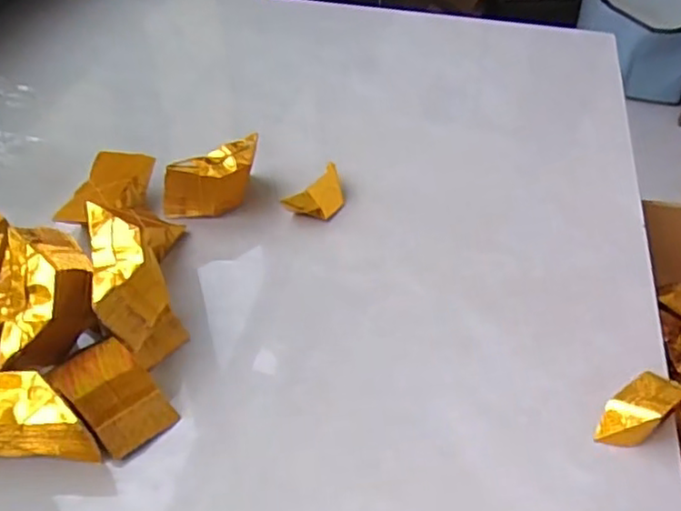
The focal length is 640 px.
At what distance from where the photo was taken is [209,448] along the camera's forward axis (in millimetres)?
387

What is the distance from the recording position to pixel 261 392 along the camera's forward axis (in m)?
0.406

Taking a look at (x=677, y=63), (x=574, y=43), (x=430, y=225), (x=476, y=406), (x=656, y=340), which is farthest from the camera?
(x=677, y=63)

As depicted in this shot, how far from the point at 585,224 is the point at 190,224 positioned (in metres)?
0.332

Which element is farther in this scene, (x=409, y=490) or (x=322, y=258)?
(x=322, y=258)

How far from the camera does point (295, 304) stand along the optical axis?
0.462m

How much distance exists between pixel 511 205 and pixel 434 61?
0.884 ft

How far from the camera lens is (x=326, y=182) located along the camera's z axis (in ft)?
1.787

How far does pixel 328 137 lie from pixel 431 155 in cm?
10.2

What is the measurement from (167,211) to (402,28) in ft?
1.451

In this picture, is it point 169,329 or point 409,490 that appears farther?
point 169,329

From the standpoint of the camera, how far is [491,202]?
0.559 metres

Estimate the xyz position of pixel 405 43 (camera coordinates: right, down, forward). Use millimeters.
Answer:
(80, -262, 784)

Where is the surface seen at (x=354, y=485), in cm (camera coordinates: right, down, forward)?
(0.8, 13.2, 36.6)

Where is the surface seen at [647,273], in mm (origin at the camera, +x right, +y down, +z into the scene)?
(240, 14, 497)

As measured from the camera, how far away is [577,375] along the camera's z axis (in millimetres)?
428

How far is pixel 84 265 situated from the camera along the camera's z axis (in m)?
0.421

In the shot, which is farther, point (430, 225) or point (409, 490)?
point (430, 225)

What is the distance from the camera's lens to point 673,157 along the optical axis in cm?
146.6

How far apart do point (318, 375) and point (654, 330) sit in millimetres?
243

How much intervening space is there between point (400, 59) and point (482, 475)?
1.707ft

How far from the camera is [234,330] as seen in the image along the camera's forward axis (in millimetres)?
444

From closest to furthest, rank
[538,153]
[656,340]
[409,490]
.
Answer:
[409,490] → [656,340] → [538,153]
